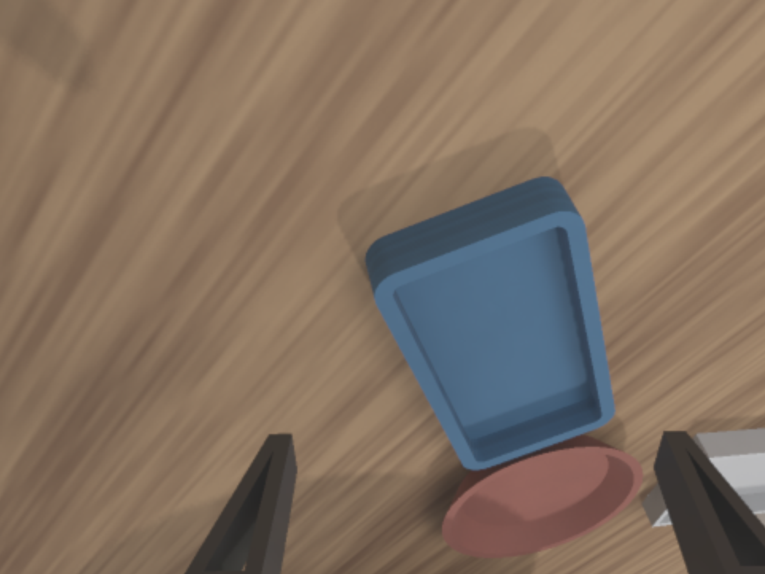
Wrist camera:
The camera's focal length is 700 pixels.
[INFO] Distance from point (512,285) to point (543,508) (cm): 12.0
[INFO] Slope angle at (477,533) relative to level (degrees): 53
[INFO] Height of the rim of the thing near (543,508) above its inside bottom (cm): 0.8
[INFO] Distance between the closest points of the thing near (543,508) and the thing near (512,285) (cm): 0.5
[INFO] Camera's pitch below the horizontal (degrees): 45
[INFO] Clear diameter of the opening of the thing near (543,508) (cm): 6.3
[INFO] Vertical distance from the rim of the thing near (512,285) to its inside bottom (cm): 0.8
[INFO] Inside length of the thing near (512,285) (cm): 7.8
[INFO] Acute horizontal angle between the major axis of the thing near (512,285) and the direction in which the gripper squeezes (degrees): 73
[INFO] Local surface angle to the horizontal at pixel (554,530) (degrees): 54
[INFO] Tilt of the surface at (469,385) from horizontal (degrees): 0
